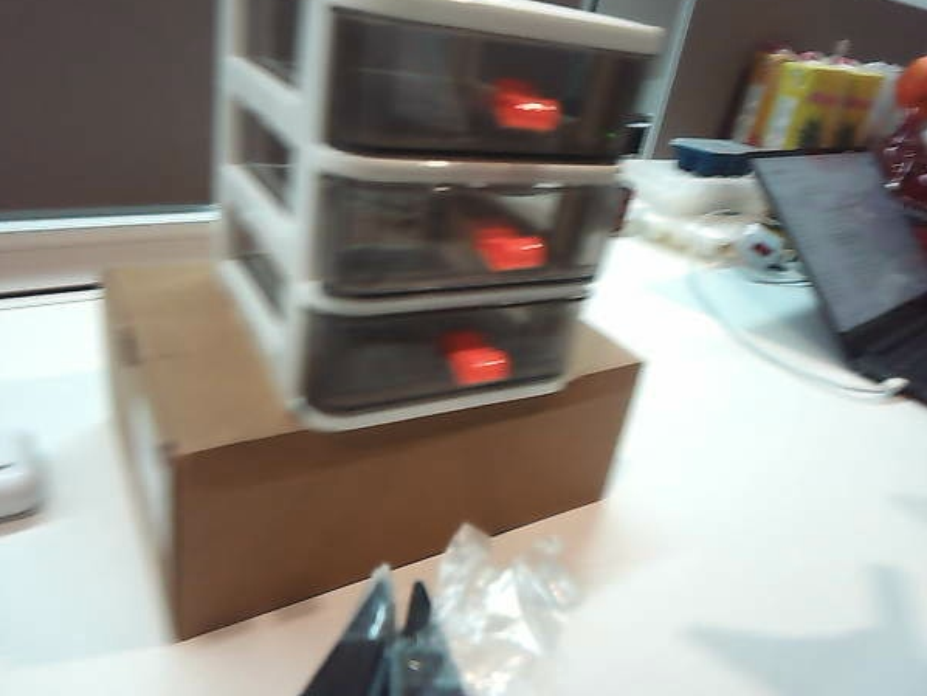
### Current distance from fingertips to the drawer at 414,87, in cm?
Close to 18 cm.

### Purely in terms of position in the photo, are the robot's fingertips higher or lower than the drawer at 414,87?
The robot's fingertips are lower in the photo.

